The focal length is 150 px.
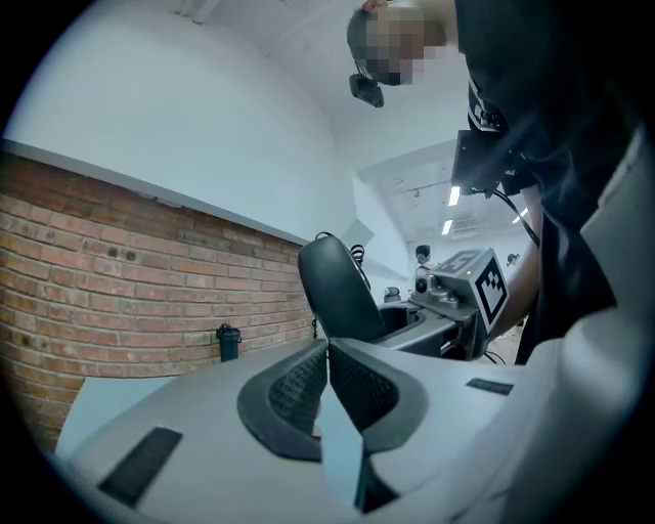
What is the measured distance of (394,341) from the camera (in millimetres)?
104

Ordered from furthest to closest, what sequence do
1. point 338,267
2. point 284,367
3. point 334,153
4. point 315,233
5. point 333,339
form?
point 334,153
point 315,233
point 338,267
point 333,339
point 284,367

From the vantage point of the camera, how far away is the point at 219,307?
1.853ft

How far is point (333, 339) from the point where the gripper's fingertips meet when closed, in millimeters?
8

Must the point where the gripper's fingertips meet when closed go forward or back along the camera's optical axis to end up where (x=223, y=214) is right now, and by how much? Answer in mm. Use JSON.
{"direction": "forward", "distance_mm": 435}

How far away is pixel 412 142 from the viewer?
90.2cm

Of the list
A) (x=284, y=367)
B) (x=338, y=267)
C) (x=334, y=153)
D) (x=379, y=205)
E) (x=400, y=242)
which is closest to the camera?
(x=284, y=367)

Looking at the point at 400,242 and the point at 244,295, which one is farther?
the point at 400,242

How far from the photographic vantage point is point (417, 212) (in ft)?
10.988

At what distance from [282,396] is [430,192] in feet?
11.757

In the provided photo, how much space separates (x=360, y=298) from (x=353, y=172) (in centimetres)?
127.1

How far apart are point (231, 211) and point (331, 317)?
0.605 meters

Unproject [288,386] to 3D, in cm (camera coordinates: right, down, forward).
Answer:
(-2.0, 6.3, 6.4)

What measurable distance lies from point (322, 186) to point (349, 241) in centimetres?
45.3

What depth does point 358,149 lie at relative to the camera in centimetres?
119.7

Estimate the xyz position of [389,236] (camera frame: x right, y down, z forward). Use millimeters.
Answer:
(1174, -459, 2771)

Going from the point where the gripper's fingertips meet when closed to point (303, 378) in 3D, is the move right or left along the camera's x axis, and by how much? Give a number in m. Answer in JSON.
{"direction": "left", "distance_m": 0.021}

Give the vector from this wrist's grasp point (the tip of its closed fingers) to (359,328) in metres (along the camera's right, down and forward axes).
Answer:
(0.019, 0.001, 0.009)

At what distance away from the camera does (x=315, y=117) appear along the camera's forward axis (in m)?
1.146

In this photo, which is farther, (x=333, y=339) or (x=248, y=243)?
(x=248, y=243)

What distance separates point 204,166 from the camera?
0.433 meters

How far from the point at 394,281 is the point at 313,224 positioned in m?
3.202

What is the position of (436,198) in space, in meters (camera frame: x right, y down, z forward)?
(2.335, -1.351, 2.764)

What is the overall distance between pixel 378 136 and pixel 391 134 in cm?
12.1

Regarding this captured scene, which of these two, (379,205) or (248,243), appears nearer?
(248,243)

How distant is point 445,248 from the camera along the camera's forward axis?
14.376 feet

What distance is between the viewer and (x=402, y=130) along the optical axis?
37.24 inches
